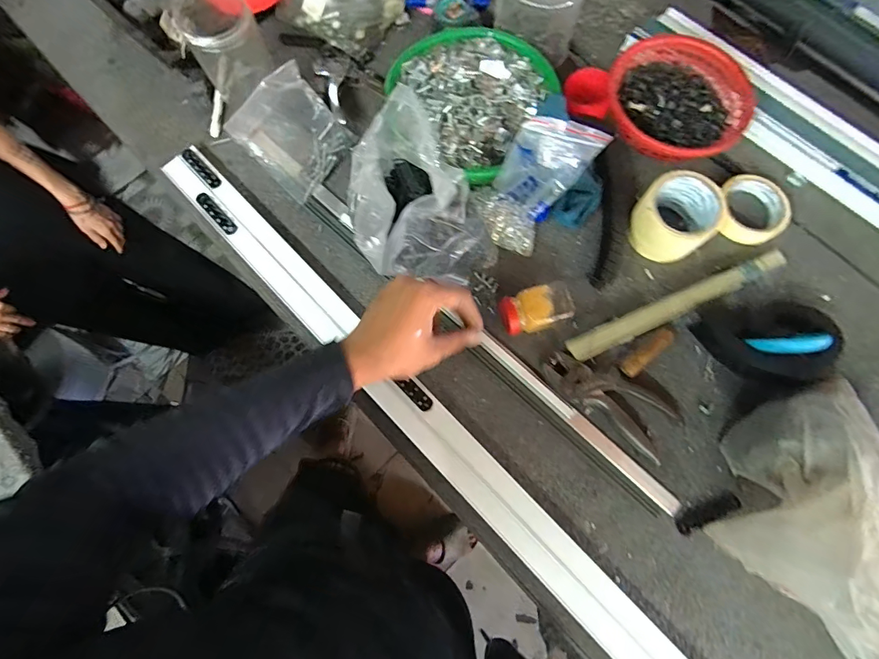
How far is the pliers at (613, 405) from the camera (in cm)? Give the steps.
Edge pixels: (540, 369), (658, 454)
Actual span across the view ≈ 18.3 cm
Span in pixels = √((658 - 540)² + (454 - 369)²) = 145 px
Focal length ≈ 410 px
Depth = focal length × actual span / span in pixels = 410 × 18.3 / 145 = 51.7 cm
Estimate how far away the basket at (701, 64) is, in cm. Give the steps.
Edge pixels: (609, 97), (756, 97)
Actual span across the view ≈ 21.7 cm
Span in pixels = 756 - 609 = 147 px
Depth = focal length × actual span / span in pixels = 410 × 21.7 / 147 = 60.5 cm
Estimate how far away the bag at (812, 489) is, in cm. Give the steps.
Edge pixels: (846, 380), (846, 658)
Actual span across the view ≈ 29.6 cm
Span in pixels = 658 - 380 = 278 px
Depth = focal length × actual span / span in pixels = 410 × 29.6 / 278 = 43.7 cm
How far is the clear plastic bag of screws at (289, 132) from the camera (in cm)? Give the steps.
Edge pixels: (254, 89), (334, 166)
Actual span across the view ≈ 16.1 cm
Span in pixels = √((334 - 254)² + (166 - 89)²) = 111 px
Depth = focal length × actual span / span in pixels = 410 × 16.1 / 111 = 59.5 cm
